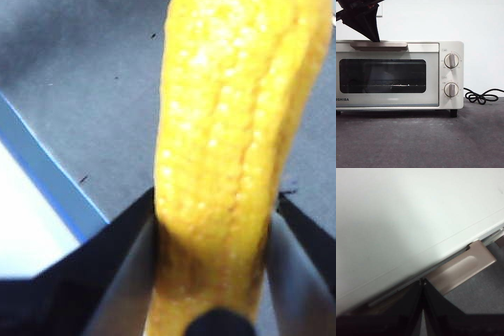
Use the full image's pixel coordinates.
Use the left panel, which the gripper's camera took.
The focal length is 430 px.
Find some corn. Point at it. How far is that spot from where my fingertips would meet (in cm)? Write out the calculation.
Where the fingertips would meet: pixel (213, 198), depth ≈ 13.4 cm
Corn: pixel (234, 106), depth ≈ 9.2 cm
Ahead = object depth − fingertip depth = 9.2 − 13.4 = -4.2 cm
Right of the fingertips ≈ 0.5 cm
Down from the fingertips ≈ -2.8 cm
Straight-line distance = √(ahead² + right² + down²) = √((-4.2)² + 0.5² + (-2.8)²) = 5.1 cm
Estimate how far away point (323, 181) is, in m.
0.368
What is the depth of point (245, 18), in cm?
8.8
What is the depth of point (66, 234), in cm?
39.1
